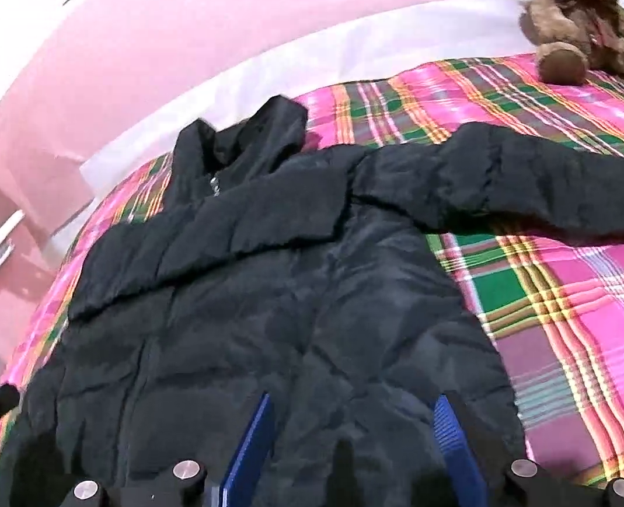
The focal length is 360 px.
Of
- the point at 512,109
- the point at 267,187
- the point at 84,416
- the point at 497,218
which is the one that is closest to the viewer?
the point at 84,416

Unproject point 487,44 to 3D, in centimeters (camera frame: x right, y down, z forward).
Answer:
(42.4, -56.5, 73.7)

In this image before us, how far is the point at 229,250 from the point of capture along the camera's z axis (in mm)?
347

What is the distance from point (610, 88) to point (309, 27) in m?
0.69

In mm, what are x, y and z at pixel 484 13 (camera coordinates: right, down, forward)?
(401, -631, 686)

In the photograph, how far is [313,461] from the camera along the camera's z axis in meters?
0.17

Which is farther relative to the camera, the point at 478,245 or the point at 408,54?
the point at 408,54

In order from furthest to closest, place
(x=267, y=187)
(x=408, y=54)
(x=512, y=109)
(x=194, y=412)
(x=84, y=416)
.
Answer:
(x=408, y=54) → (x=512, y=109) → (x=267, y=187) → (x=84, y=416) → (x=194, y=412)

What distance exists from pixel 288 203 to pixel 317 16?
66.6 centimetres

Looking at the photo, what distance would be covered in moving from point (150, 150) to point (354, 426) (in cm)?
105.6

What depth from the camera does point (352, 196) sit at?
36.3 centimetres

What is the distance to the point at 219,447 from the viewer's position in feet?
0.26

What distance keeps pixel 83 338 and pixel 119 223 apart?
200 mm

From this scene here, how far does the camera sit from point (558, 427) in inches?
5.74

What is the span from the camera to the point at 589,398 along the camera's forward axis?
14.9 centimetres

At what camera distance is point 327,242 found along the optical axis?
31.8cm

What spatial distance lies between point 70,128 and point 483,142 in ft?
3.90

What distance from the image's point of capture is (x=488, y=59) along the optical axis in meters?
0.71

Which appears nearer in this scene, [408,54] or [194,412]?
[194,412]

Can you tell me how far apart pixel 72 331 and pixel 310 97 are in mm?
724

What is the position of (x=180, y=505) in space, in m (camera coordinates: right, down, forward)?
(-0.029, 0.050, 0.057)

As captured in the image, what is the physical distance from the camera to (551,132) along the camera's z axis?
0.41 meters
